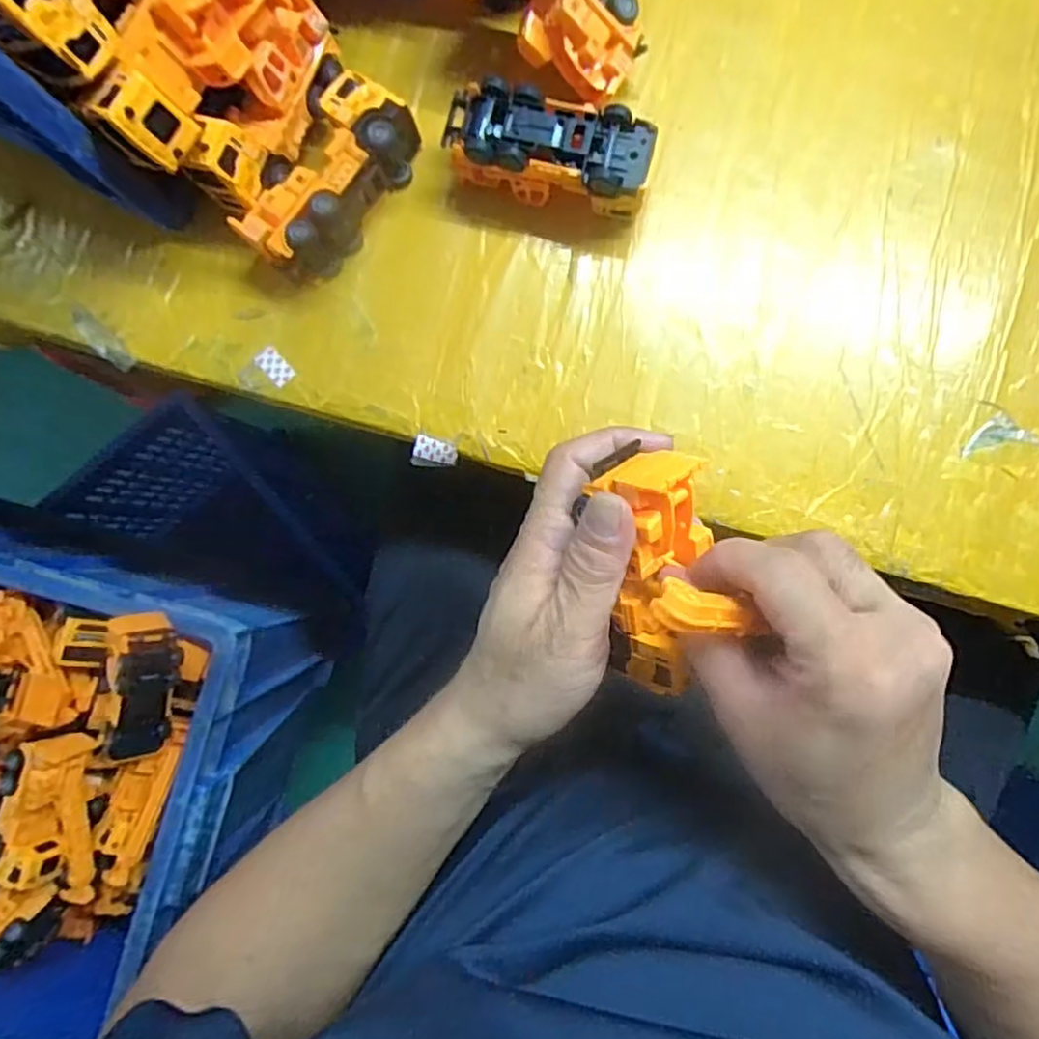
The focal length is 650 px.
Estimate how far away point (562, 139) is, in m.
0.319
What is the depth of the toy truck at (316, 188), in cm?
33.7
